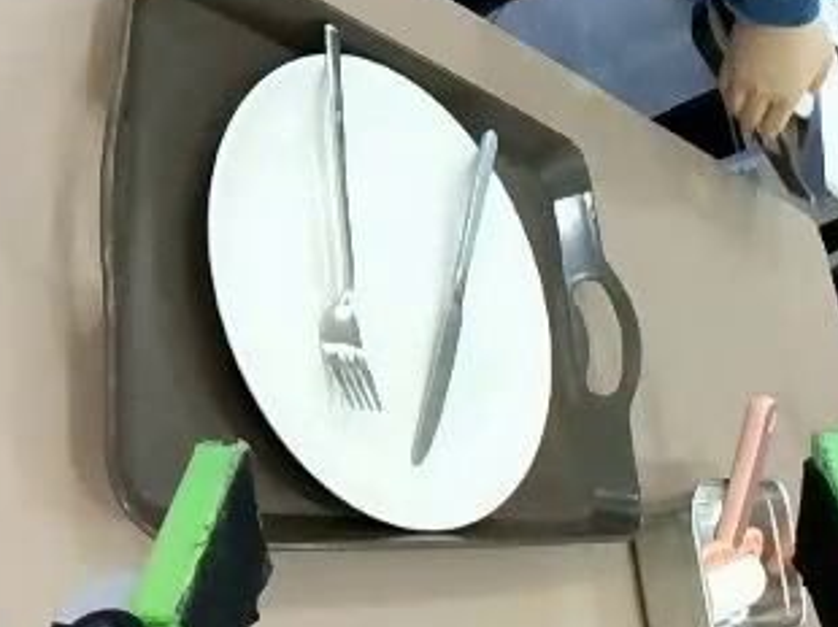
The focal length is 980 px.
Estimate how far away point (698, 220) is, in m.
0.918
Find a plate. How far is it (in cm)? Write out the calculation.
Position in the image: (393, 255)
Edges: (286, 63), (470, 522)
Size in pixels = sqrt((470 - 286)^2 + (522 - 63)^2) = 495 px
Physical size: about 25.1 cm
Distance = focal length * physical size / size in pixels = 980 * 25.1 / 495 = 49.7 cm
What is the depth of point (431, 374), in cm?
51.1
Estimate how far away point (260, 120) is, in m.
0.459
